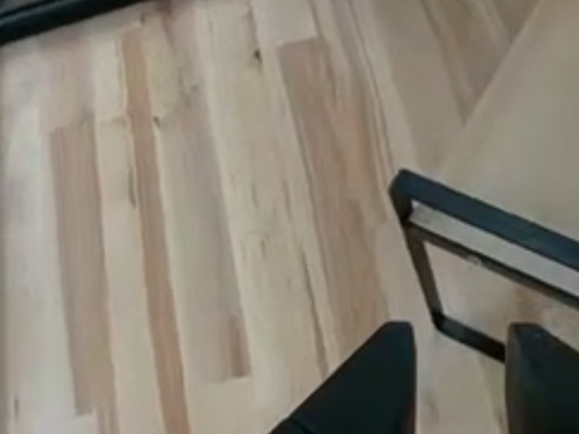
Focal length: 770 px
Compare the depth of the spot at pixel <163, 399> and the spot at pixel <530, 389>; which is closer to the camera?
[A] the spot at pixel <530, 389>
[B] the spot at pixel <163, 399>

A

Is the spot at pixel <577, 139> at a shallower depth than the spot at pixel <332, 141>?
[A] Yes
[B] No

A

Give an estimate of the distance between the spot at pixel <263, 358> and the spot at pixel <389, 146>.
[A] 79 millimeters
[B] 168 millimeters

B

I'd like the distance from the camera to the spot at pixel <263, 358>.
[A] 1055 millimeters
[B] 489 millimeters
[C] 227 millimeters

B

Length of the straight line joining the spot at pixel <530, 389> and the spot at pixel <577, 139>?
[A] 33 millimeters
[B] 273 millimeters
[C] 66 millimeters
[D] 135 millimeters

B

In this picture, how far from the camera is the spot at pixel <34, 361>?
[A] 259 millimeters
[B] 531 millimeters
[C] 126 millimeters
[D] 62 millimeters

B

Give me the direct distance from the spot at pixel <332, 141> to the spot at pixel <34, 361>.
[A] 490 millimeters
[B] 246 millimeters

B

